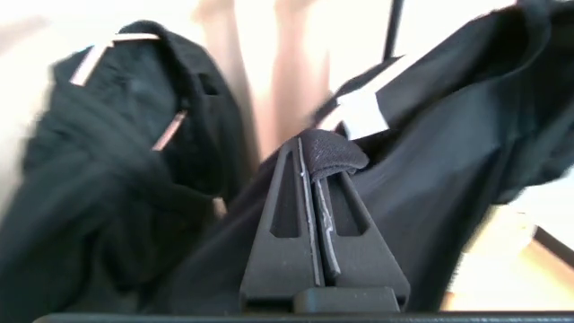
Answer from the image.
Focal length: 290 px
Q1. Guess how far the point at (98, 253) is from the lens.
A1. 9.2 in

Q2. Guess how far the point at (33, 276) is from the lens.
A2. 8.1 in

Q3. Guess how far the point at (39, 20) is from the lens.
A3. 13.7 in

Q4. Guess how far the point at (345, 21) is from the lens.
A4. 23.1 in

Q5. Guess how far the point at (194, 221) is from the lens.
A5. 14.0 in

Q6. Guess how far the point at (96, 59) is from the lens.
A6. 11.5 in

